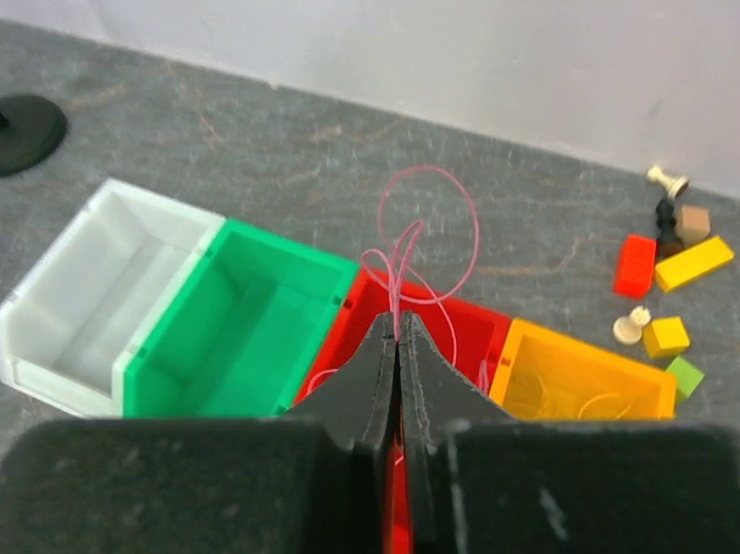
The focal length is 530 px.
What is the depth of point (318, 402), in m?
0.085
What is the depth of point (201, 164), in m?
0.566
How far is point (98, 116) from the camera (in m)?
0.605
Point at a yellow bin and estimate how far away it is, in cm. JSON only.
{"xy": [562, 380], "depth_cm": 41.4}
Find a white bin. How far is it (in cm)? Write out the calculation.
Pixel: (81, 311)
Edges: (39, 398), (149, 192)
Apparent span = sqrt((149 - 39)^2 + (398 - 192)^2) = 234 px
True span ≈ 18.4 cm
Distance = focal length * true span / apparent span = 530 * 18.4 / 234 = 41.7 cm
